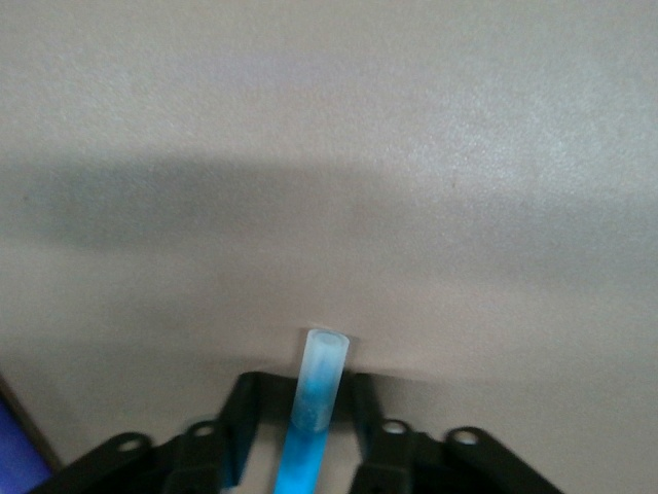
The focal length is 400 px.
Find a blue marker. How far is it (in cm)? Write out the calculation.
Position in the image: (317, 395)
Opposite edges: (292, 410), (330, 418)
Span in pixels = sqrt((330 - 292)^2 + (418 - 410)^2) = 39 px
Real span ≈ 1.4 cm
Depth = focal length * real span / span in pixels = 400 * 1.4 / 39 = 14.4 cm
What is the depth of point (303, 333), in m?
0.147
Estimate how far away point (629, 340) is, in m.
0.144
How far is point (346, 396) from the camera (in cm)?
15.2
